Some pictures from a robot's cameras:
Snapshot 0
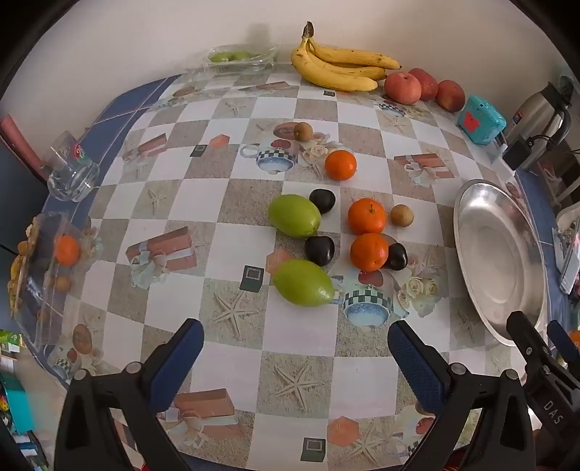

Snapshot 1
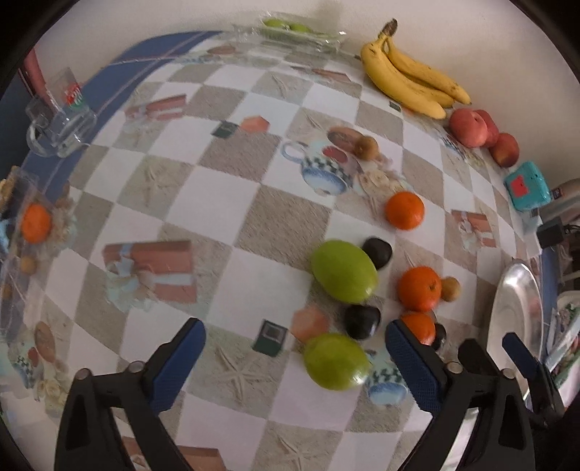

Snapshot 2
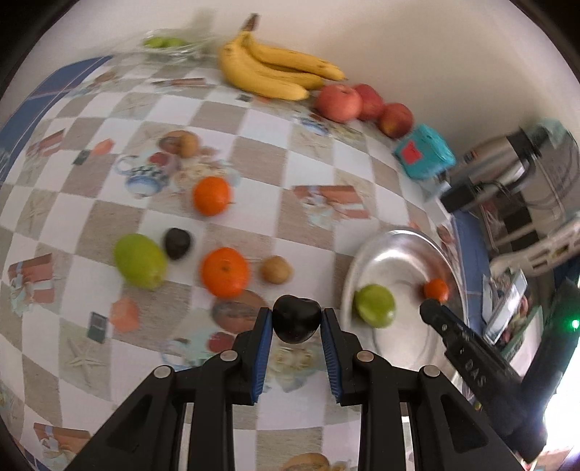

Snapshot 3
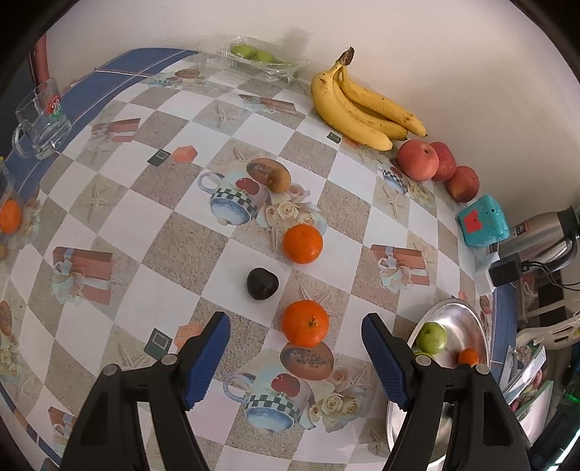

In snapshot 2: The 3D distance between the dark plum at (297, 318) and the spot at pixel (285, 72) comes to 37.5 centimeters.
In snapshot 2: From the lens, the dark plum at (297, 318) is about 11.2 centimeters away.
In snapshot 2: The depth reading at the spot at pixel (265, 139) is 25.1 centimeters.
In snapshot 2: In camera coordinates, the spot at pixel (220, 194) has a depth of 17.8 centimeters.
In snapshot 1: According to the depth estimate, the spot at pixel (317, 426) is 14.0 centimeters from the camera.
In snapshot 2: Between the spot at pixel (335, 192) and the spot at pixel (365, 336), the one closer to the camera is the spot at pixel (365, 336).
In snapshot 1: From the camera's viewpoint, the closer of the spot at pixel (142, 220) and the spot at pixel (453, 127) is the spot at pixel (142, 220).
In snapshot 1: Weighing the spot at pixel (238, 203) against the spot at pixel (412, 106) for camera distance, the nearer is the spot at pixel (238, 203).
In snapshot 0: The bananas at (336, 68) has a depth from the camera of 30.9 centimeters.
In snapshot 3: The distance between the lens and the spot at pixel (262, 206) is 22.5 centimeters.
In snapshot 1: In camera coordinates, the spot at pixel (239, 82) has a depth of 21.6 centimeters.
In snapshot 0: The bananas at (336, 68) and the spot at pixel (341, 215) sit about 32.6 centimeters from each other.
